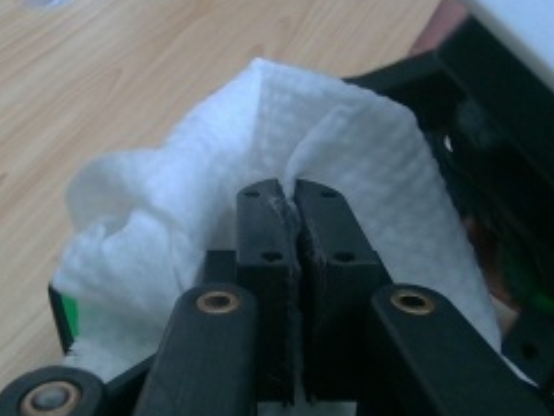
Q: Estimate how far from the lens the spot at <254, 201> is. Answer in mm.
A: 98 mm
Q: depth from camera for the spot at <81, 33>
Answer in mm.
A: 323 mm
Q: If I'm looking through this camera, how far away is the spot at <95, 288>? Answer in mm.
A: 104 mm
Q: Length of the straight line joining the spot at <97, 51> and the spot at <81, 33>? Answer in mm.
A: 24 mm
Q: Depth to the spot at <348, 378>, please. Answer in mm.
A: 80 mm
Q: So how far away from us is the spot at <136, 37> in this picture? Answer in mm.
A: 324 mm
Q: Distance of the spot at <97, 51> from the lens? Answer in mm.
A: 313 mm
